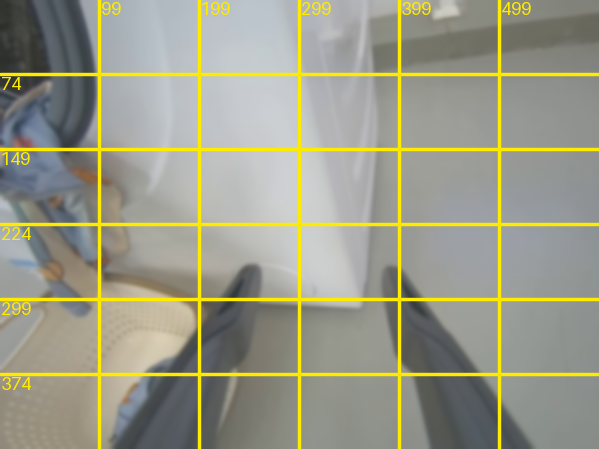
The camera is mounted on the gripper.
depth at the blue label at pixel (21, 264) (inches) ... 20
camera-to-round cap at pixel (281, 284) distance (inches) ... 15
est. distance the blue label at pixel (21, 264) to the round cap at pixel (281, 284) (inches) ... 18
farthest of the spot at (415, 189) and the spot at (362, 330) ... spot at (415, 189)
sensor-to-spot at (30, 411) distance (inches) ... 16
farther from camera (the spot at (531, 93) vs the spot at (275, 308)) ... spot at (531, 93)
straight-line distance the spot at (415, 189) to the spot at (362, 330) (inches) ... 11
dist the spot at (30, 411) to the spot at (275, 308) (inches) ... 14
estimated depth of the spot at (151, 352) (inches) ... 19
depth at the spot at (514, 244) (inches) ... 16
